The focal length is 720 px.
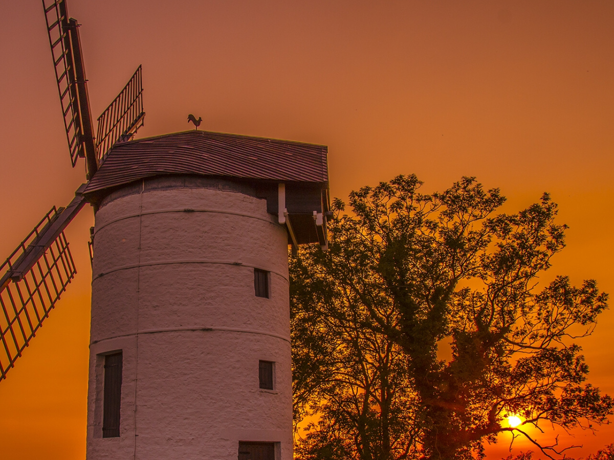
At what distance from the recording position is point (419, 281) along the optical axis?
2929 cm

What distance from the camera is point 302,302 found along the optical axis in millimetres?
29895

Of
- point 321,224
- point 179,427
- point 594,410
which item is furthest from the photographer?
point 594,410

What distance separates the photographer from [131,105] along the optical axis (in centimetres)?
2743

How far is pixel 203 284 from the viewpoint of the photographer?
19313mm

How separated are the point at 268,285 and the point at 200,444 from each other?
499cm

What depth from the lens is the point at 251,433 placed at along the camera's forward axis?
18.6 meters

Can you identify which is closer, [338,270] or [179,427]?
[179,427]

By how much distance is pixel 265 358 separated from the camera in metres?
19.7

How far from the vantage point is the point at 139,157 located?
21531mm

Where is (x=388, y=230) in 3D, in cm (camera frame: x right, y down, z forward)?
(340, 2, 3069)

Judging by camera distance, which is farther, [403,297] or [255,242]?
[403,297]

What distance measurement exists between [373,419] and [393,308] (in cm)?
459

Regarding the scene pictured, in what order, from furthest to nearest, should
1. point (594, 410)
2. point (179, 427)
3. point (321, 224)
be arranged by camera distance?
point (594, 410) > point (321, 224) > point (179, 427)

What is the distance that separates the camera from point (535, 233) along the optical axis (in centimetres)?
2942

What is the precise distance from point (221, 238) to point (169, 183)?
7.28 feet

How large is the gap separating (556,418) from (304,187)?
14040 millimetres

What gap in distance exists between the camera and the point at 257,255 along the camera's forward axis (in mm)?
20464

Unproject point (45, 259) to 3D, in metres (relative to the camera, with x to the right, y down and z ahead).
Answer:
(-8.56, 0.98, 22.82)

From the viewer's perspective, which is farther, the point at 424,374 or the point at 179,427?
the point at 424,374

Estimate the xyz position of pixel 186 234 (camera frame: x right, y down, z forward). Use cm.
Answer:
(-334, 12, 1970)

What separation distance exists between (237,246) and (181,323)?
2.75m

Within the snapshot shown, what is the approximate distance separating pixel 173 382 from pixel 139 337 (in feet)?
5.26
